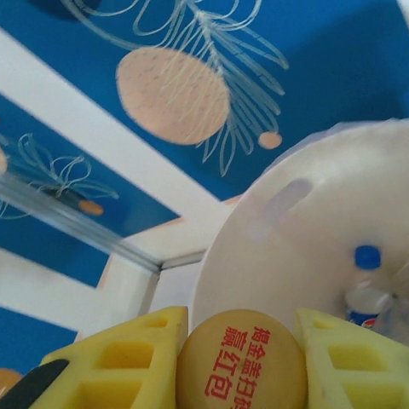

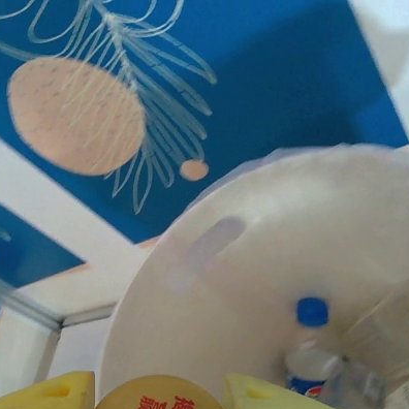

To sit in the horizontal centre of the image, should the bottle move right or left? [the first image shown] Left.
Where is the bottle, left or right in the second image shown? Right.
